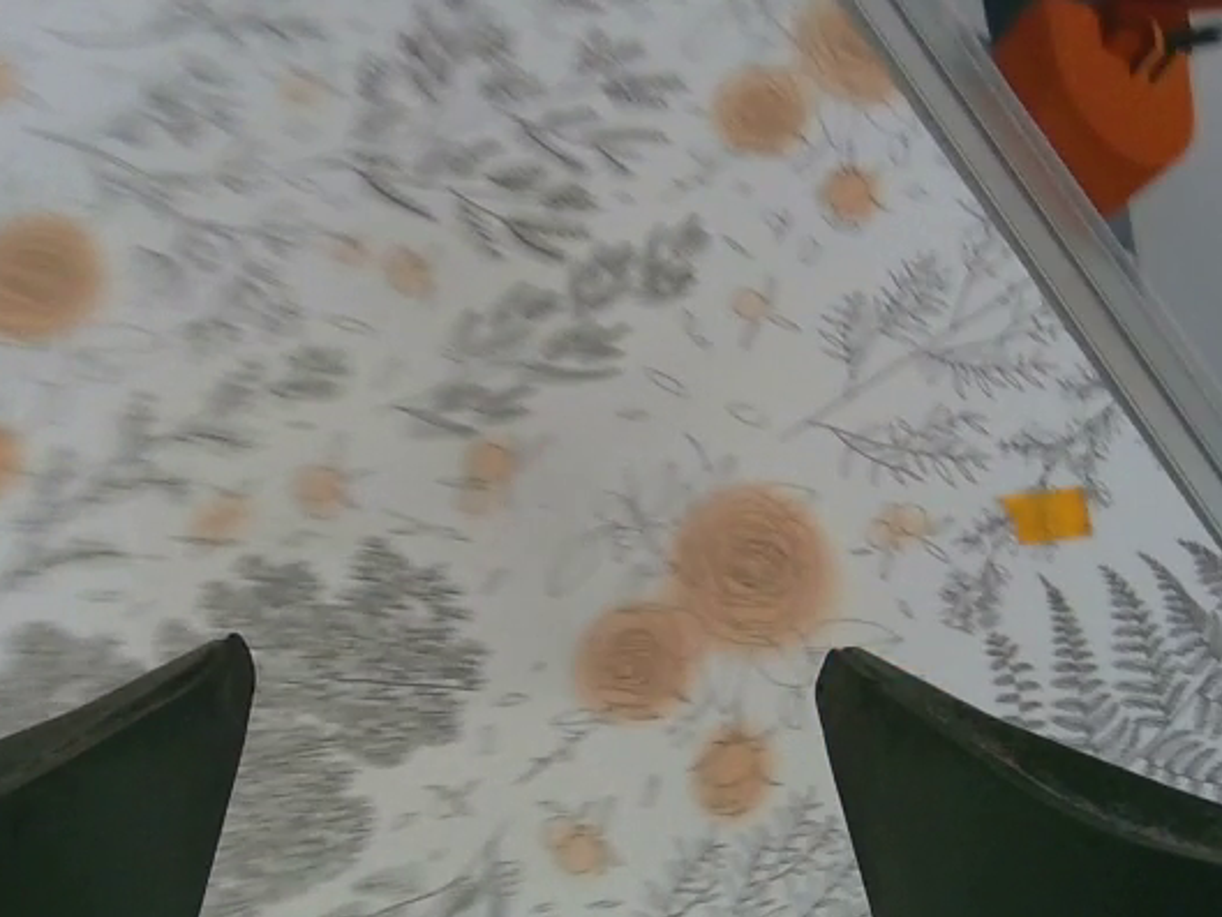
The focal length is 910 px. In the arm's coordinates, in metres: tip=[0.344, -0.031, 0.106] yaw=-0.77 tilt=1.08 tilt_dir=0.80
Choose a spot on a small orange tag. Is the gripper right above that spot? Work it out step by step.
Small orange tag: at (1047, 513)
Going straight down, the gripper lands at: (536, 699)
Error right in the image ≈ 0.145 m
Error up in the image ≈ 0.053 m
Image right, in the arm's axes = (cos(yaw), sin(yaw)) = (cos(-0.77), sin(-0.77)) = (0.718, -0.696)
Image up, in the arm's axes = (-sin(yaw), cos(yaw)) = (0.696, 0.718)
Move = error right × image right + error up × image up = 0.145 × (0.718, -0.696) + 0.053 × (0.696, 0.718) = (0.141, -0.063) m
Goal = tip + move = (0.344, -0.031) + (0.141, -0.063) = (0.485, -0.094) m
Length of the move = √(0.141² + (-0.063)²) = 0.154 m
Lined up (within 0.02 m)? 0.154 ≥ 0.02, so no
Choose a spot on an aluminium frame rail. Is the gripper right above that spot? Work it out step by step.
Aluminium frame rail: at (1059, 257)
Going straight down, the gripper lands at: (536, 699)
Error right in the image ≈ 0.161 m
Error up in the image ≈ 0.136 m
Image right, in the arm's axes = (cos(yaw), sin(yaw)) = (cos(-0.77), sin(-0.77)) = (0.718, -0.696)
Image up, in the arm's axes = (-sin(yaw), cos(yaw)) = (0.696, 0.718)
Move = error right × image right + error up × image up = 0.161 × (0.718, -0.696) + 0.136 × (0.696, 0.718) = (0.210, -0.014) m
Goal = tip + move = (0.344, -0.031) + (0.210, -0.014) = (0.554, -0.045) m
Length of the move = √(0.210² + (-0.014)²) = 0.210 m
Lined up (within 0.02 m)? 0.210 ≥ 0.02, so no
